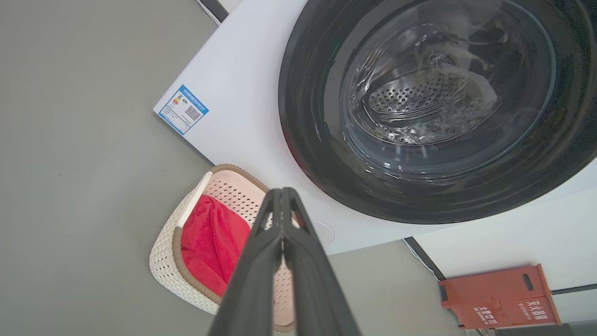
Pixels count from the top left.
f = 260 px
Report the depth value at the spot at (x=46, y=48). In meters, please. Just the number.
0.478
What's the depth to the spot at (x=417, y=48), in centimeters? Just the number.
42.9
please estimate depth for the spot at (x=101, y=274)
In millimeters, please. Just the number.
401
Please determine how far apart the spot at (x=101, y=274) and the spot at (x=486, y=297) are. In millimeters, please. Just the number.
1896
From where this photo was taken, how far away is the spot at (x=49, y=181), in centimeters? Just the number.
39.6
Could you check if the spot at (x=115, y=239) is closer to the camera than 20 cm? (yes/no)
No.
